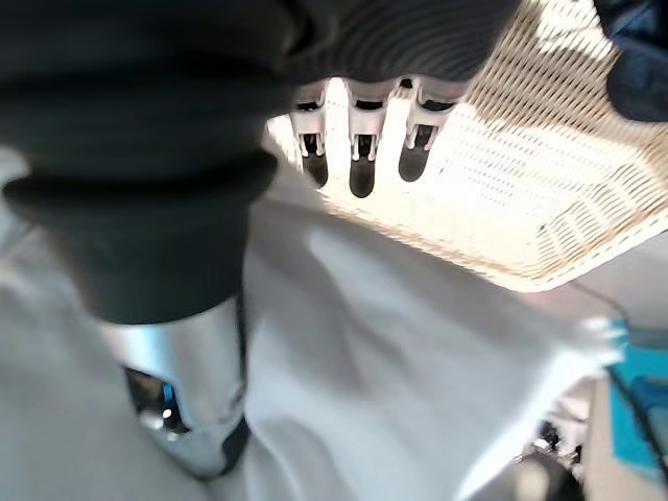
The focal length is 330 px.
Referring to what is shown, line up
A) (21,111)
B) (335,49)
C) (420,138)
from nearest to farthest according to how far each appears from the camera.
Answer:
(21,111), (335,49), (420,138)

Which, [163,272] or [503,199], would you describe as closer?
[163,272]

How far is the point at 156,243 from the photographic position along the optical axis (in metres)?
0.063

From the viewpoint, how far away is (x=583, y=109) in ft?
0.921

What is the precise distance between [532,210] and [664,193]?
108 mm

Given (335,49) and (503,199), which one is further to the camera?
(503,199)

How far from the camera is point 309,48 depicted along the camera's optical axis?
65mm

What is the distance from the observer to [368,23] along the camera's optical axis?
62 millimetres

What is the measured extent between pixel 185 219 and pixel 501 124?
1.108 feet

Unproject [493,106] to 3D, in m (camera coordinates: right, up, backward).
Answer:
(0.157, 0.144, -0.299)

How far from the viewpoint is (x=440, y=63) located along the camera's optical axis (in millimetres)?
78

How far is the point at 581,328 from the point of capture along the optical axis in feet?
0.316

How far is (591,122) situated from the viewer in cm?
28.7

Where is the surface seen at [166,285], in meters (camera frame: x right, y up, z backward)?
(-0.036, -0.004, -0.077)

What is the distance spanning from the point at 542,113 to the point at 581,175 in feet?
0.274

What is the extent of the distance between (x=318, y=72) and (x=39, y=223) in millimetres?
62

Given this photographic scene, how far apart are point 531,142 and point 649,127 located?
88 millimetres

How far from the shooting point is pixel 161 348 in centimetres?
8.4

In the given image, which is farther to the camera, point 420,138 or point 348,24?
point 420,138

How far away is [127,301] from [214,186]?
0.124ft

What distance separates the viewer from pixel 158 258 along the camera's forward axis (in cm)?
6.7

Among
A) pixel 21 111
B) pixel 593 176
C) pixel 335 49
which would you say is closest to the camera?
pixel 21 111

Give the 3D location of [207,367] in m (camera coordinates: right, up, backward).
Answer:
(-0.030, -0.027, -0.087)
